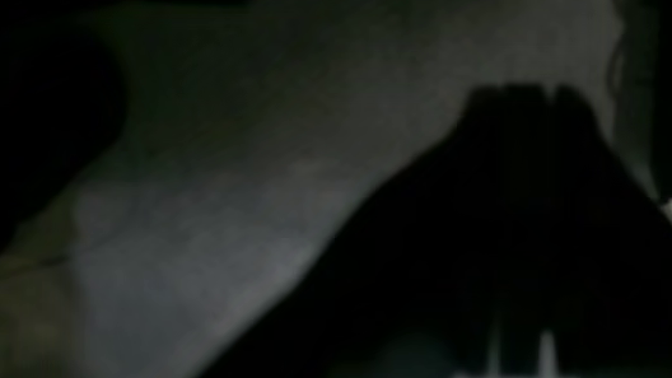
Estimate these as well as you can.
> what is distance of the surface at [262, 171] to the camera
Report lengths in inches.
17.2 in.
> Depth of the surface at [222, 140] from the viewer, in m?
0.431 m.
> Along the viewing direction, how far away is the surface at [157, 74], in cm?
41.8 cm.
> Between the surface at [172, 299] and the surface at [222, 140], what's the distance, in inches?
5.5 in.
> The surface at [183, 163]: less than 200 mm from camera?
No.
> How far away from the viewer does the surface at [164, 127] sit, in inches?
17.2 in.
